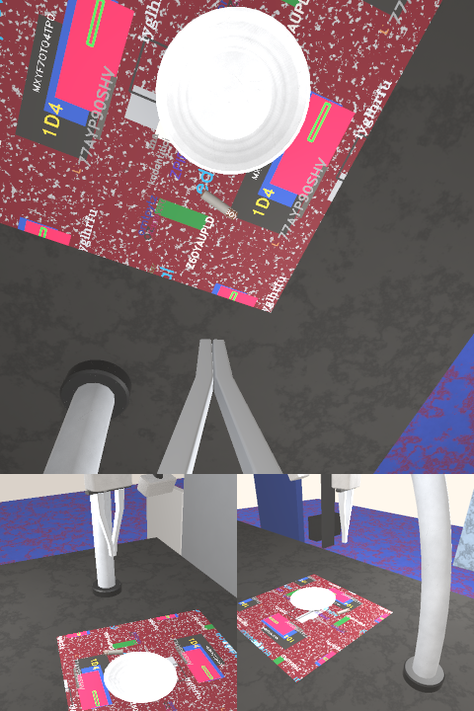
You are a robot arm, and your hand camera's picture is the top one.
How far must the arm move sideways so the gripper is aligned with the plate at (233, 90), in cm? Answer: 2.9 cm to the right
Is the gripper's aim off the battery at (218, 204) by no more than 4 cm? Yes or no? Answer: yes
How far ahead, along the approach direction, is the battery at (218, 204) from the gripper fingers, in cm? Answer: around 22.1 cm
How much further along its pointing direction must the tool tip go to reach the level of the plate at (233, 90), in cm? Answer: around 22.8 cm
Up or down from the gripper's aim in the wrist cam: how far to the plate at (233, 90), in cm? Answer: 11.6 cm up
